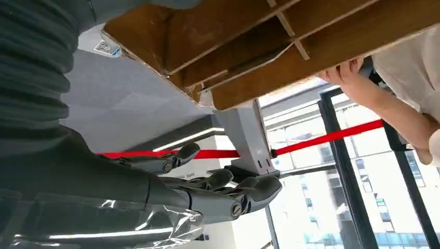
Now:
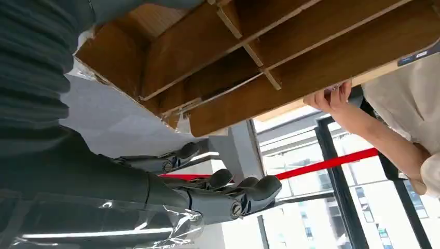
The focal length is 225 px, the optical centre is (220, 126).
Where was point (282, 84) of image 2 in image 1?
[310, 54]
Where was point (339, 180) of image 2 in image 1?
[340, 152]
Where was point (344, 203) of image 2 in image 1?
[345, 174]
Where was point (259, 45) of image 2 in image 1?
[290, 14]
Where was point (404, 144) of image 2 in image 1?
[413, 115]
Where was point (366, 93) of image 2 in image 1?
[376, 64]
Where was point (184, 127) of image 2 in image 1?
[207, 101]
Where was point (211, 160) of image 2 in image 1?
[215, 136]
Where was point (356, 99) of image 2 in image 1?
[365, 71]
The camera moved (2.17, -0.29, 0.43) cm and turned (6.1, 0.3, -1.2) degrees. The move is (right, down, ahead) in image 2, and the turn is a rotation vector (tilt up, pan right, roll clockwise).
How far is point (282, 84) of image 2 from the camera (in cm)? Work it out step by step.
Match in image 1: (310, 54)
Lens distortion: small
With the camera's turn undone = (310, 54) rotated by (-6.1, -0.3, 1.2) degrees = (307, 82)
Disparity in x = 307 - 282 = 25 px
Pixels from centre = 307 - 220 = 87 px
Depth = (focal length * move right - pixels from centre * move ahead) / disparity = (225 * 2.17 - 87 * 0.43) / 25 = (488.25 - 37.41) / 25 = 450.84 / 25 = 18.0 cm
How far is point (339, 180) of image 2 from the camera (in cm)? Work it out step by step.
Match in image 1: (340, 152)
Lens distortion: small
With the camera's turn undone = (340, 152) rotated by (-6.1, -0.3, 1.2) degrees = (340, 179)
Disparity in x = 340 - 339 = 1 px, too small to triangulate
Depth by eye ≈ 284.1 cm
